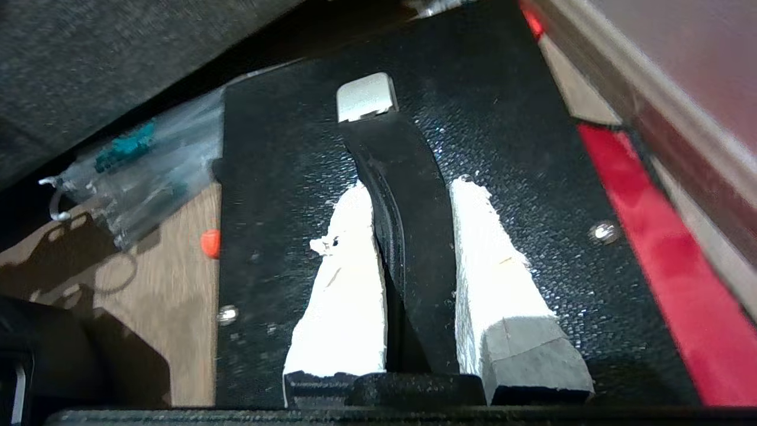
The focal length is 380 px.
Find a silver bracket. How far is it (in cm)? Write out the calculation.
Location: (364, 98)
Edge pixels: (336, 105), (394, 89)
Apparent size = √((394 − 336)² + (105 − 89)²) = 60 px
Physical size ≈ 2.2 cm
Distance = focal length × physical size / apparent size = 380 × 2.2 / 60 = 13.9 cm
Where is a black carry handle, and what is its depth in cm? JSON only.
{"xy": [402, 194], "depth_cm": 11.7}
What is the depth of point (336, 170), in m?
0.138
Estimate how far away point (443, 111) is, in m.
0.136
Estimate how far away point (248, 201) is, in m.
0.144
